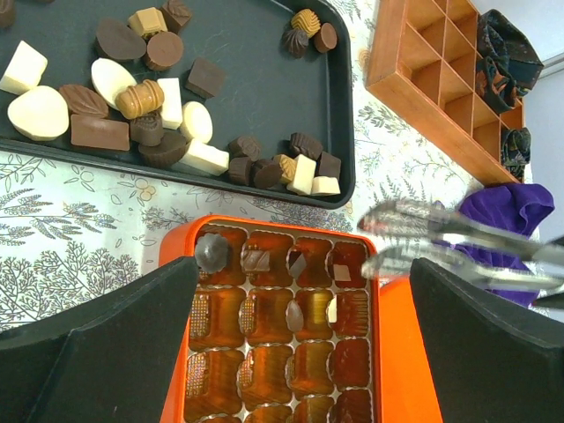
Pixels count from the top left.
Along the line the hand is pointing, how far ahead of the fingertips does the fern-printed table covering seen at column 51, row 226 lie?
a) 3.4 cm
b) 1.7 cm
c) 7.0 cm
c
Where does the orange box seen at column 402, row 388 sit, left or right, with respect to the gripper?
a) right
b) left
a
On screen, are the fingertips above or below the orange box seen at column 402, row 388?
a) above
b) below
a
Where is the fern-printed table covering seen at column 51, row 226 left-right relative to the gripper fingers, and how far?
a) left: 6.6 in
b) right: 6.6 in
a
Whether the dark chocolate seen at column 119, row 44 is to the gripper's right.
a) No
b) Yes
a
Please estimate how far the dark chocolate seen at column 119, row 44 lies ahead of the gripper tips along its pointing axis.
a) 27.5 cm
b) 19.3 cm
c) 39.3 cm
b
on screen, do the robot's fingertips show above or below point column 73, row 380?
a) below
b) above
b
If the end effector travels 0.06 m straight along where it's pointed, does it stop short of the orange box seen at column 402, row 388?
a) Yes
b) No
b
